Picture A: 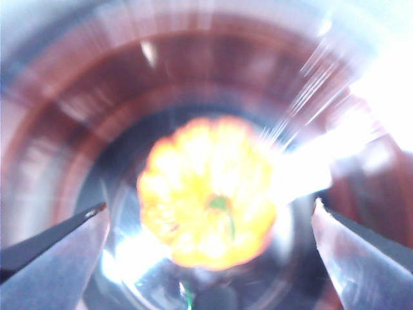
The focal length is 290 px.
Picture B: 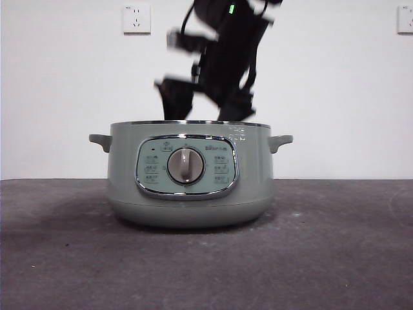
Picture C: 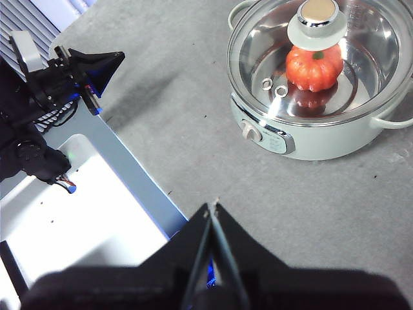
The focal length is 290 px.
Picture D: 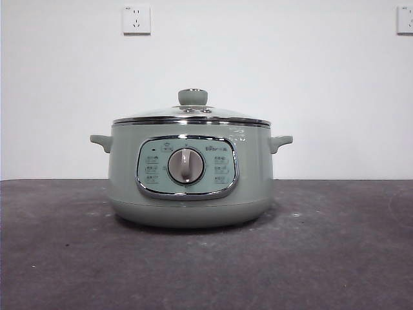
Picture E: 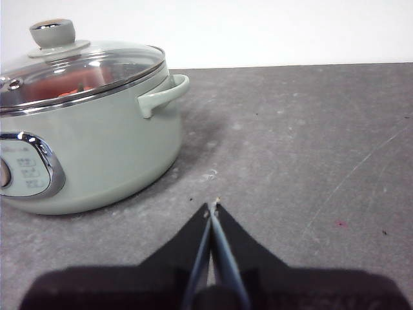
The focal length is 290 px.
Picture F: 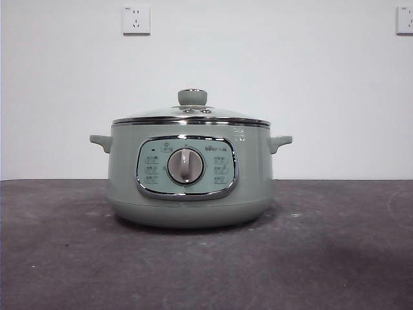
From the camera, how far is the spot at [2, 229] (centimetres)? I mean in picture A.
~13.8 centimeters
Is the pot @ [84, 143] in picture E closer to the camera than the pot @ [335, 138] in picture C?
Yep
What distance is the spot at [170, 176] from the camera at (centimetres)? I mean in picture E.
~37.9 centimeters
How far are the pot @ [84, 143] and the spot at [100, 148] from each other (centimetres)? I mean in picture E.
~1.6 centimeters
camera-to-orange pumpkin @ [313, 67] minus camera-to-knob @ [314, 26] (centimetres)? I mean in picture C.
~7.6 centimeters
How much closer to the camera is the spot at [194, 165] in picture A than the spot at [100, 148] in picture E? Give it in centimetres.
13.3 centimeters
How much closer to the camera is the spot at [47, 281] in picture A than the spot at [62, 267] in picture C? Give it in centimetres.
41.5 centimeters
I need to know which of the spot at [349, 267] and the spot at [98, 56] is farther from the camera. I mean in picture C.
The spot at [98, 56]
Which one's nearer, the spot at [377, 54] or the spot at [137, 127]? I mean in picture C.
The spot at [377, 54]
